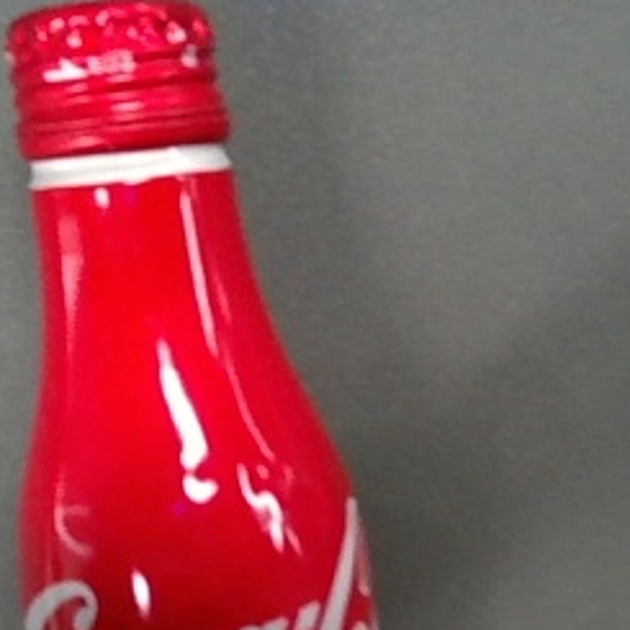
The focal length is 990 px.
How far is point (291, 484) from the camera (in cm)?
13.0
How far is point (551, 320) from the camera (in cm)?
17.4
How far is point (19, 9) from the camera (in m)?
0.16
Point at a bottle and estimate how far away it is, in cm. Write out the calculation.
Pixel: (199, 585)
Edges: (20, 539), (352, 502)
Size in the image = √((352 − 20)² + (539 − 502)²) = 334 px
Physical size ≈ 4.6 cm
Depth = focal length × physical size / size in the image = 990 × 4.6 / 334 = 13.6 cm
